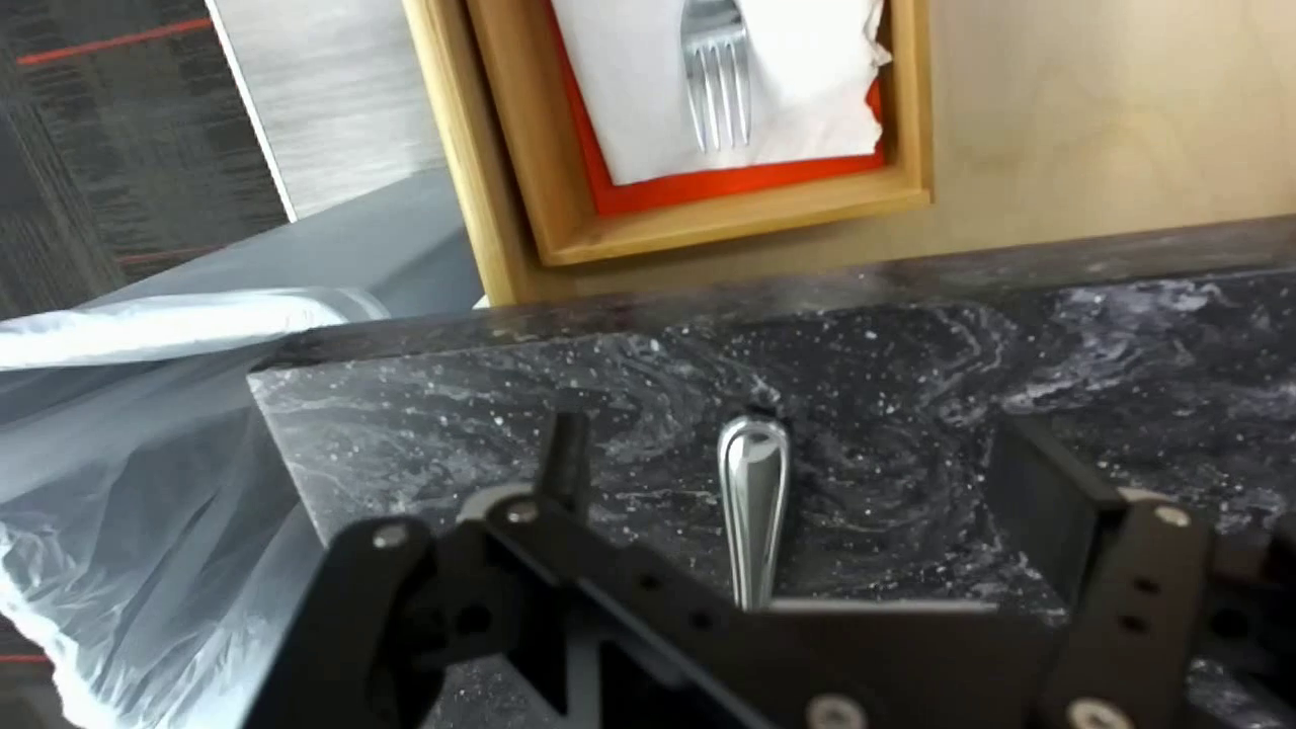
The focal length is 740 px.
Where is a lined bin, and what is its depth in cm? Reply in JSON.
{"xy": [133, 435], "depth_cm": 64.2}
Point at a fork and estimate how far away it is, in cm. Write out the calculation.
Pixel: (717, 85)
Edges: (685, 78), (750, 70)
Apparent size = √((750 - 685)² + (78 - 70)²) = 65 px
True size ≈ 2.7 cm
Distance from the camera = focal length × true size / apparent size = 740 × 2.7 / 65 = 30.7 cm
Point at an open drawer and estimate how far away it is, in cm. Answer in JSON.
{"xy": [1094, 122], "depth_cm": 30.8}
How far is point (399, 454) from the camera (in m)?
0.240
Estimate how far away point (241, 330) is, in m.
0.421
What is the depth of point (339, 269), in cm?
51.7
